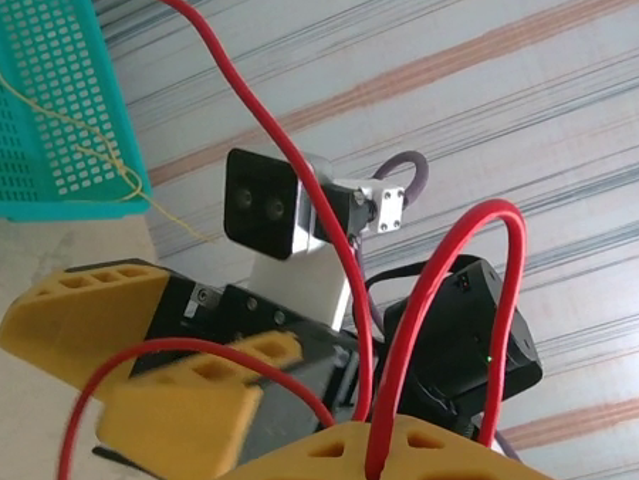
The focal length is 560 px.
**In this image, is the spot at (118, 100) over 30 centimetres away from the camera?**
Yes

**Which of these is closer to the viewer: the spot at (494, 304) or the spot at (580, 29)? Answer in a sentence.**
Comparing the spot at (494, 304) and the spot at (580, 29), the smaller distance from the camera belongs to the spot at (494, 304).

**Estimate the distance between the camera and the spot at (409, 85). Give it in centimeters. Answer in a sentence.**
Measured from the camera, the spot at (409, 85) is 76 centimetres away.

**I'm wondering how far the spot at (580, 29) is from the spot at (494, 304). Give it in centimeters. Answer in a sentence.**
Measured point to point, the spot at (494, 304) and the spot at (580, 29) are 60 centimetres apart.

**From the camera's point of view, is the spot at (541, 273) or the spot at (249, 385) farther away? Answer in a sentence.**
Between the spot at (249, 385) and the spot at (541, 273), the more distant from the lens is the spot at (541, 273).

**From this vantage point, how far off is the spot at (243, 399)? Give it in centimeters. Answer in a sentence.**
Along the camera's viewing axis, the spot at (243, 399) is 15 centimetres out.

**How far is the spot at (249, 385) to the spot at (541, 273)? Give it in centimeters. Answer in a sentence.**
The direct distance between the spot at (249, 385) and the spot at (541, 273) works out to 66 centimetres.

